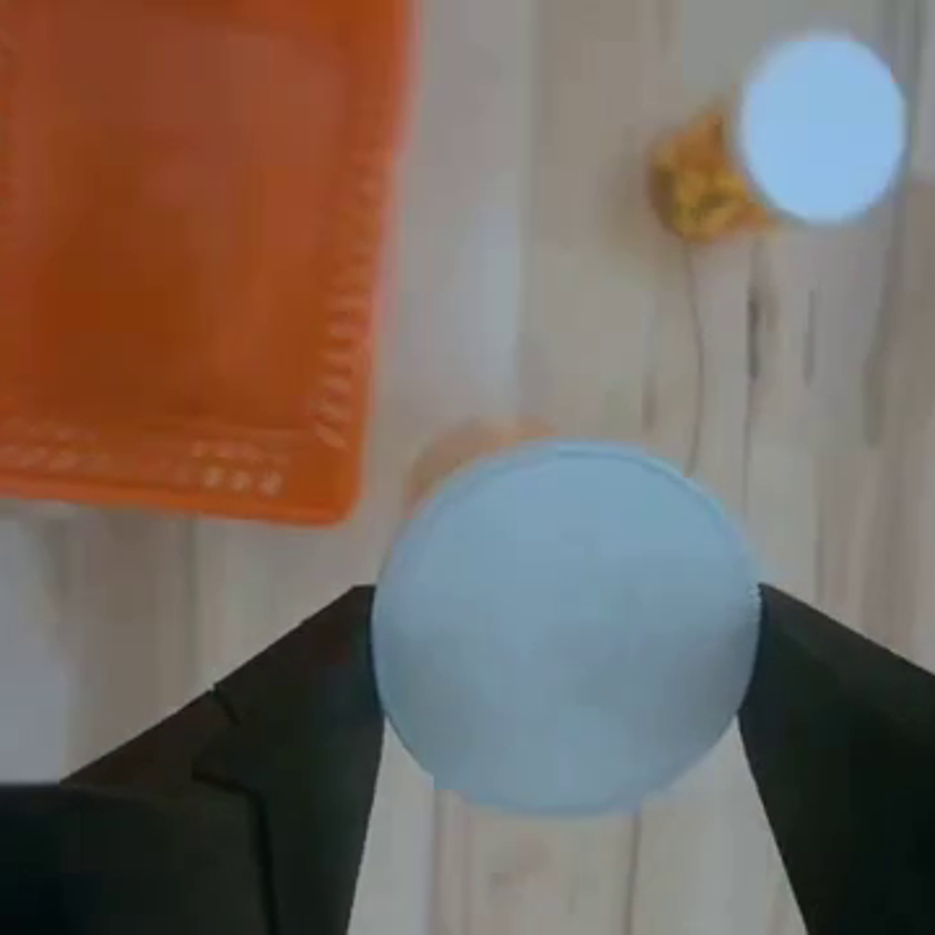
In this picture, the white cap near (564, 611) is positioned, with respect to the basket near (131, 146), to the right.
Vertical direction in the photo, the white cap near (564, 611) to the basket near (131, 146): up.
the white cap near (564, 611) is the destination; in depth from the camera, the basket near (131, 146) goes closer
